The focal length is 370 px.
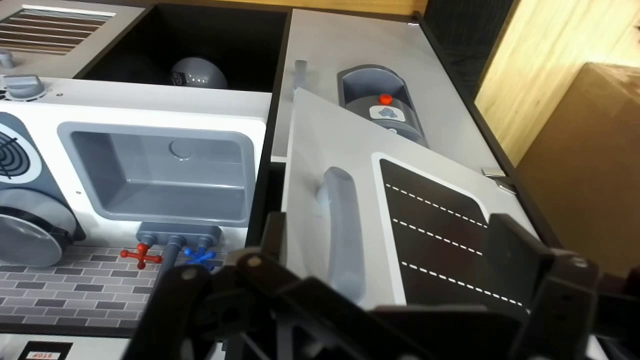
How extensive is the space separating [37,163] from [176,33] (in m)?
0.44

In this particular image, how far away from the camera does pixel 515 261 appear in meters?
0.14

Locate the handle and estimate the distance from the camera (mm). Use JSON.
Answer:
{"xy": [345, 235], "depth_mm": 194}

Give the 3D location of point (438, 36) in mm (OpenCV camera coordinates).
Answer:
(402, -495, 1247)

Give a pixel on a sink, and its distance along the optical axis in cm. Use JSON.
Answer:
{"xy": [165, 175], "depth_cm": 61.9}

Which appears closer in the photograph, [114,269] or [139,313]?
[139,313]

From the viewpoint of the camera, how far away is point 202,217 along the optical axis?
0.58m

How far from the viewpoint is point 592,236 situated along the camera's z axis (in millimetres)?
540

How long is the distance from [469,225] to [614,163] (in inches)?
13.80

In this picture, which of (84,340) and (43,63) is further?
(43,63)

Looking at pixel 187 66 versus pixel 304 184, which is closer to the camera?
pixel 304 184

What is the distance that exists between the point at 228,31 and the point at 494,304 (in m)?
0.78

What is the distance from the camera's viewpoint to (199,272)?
0.354 ft

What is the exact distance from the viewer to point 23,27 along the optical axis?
68.0 centimetres

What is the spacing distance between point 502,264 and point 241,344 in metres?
0.19

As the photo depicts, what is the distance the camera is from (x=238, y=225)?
58.5 centimetres

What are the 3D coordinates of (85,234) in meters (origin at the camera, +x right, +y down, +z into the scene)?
(-0.394, 0.089, 0.618)

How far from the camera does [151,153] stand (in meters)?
0.59

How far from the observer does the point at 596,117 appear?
55.6 cm
